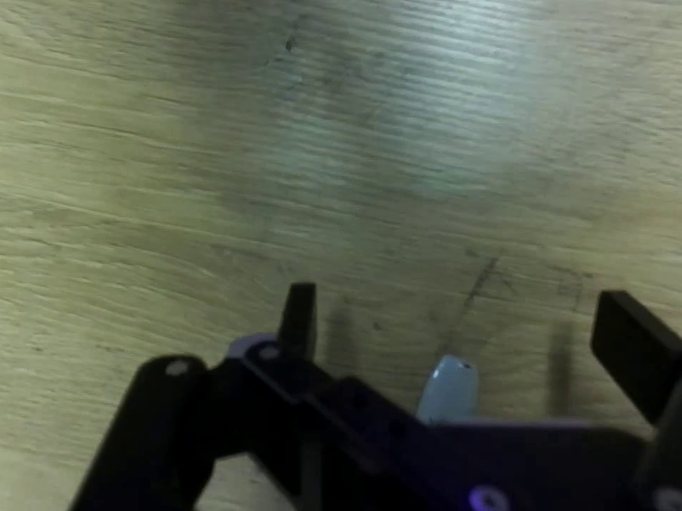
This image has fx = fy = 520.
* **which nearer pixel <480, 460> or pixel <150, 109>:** Pixel <480, 460>.
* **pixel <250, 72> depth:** 20.7 centimeters.
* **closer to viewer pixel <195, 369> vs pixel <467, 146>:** Pixel <195, 369>.
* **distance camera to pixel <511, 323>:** 19.7 centimeters.
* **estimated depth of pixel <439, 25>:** 19.8 centimeters.
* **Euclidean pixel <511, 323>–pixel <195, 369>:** 12.9 centimeters.
